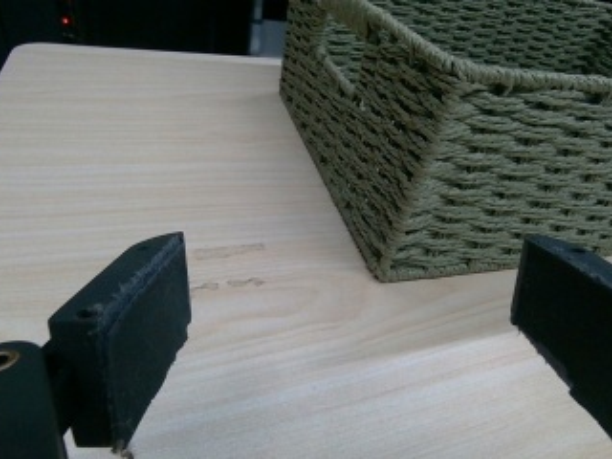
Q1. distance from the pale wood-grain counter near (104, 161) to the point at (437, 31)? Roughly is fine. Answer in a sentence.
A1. The estimated distance from the point at (437, 31) to the pale wood-grain counter near (104, 161) is 35 cm.

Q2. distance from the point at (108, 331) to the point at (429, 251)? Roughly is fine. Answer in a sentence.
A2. The estimated distance from the point at (429, 251) to the point at (108, 331) is 20 cm.

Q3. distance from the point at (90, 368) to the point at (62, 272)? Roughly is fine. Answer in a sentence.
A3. The estimated distance from the point at (62, 272) to the point at (90, 368) is 17 cm.

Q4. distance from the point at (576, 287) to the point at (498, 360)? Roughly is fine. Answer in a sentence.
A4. The estimated distance from the point at (498, 360) to the point at (576, 287) is 15 cm.

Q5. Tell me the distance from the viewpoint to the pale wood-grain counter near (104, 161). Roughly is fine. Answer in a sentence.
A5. The pale wood-grain counter near (104, 161) lies at roughly 29 cm from the camera.

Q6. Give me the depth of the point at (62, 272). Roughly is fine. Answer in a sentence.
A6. Judging by eye, the point at (62, 272) is 21 cm from the camera.

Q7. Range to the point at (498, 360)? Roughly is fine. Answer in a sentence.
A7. The estimated depth of the point at (498, 360) from the camera is 21 cm.

